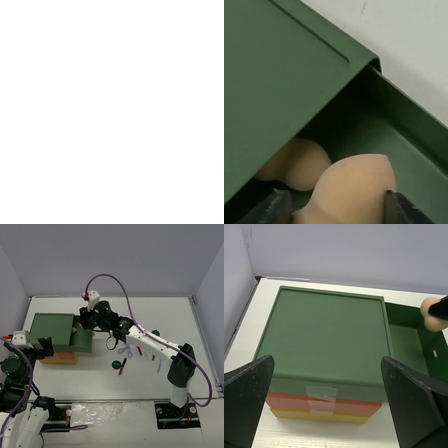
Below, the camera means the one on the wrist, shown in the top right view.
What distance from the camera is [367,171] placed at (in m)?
0.150

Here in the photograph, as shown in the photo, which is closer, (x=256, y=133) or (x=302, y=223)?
(x=302, y=223)

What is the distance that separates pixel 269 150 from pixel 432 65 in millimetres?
299

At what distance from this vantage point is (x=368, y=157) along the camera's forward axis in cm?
15.9

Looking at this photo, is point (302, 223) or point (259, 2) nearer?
point (302, 223)

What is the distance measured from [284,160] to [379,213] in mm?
114

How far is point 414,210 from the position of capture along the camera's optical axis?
11.8 centimetres

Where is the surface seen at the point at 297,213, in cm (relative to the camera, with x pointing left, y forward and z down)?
(1.4, 14.8, 3.8)

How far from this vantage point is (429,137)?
244 mm

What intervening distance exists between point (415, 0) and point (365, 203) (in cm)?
41.2

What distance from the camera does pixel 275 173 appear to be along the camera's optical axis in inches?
9.89

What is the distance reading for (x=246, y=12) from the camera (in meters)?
0.253

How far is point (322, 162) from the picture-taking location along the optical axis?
0.257 m

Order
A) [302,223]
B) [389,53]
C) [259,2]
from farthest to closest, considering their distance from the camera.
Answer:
[389,53] > [259,2] > [302,223]

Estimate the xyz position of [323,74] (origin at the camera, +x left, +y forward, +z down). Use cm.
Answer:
(0.7, 22.6, -2.0)

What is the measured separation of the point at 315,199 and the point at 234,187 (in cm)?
7.5

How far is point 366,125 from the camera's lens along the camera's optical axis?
279 mm

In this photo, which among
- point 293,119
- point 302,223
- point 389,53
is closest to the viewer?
point 302,223

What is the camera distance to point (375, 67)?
237 mm

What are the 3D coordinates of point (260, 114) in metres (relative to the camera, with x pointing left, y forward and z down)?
(0.041, 0.223, 0.001)

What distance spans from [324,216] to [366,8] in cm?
41.4

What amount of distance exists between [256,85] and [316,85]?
35 millimetres
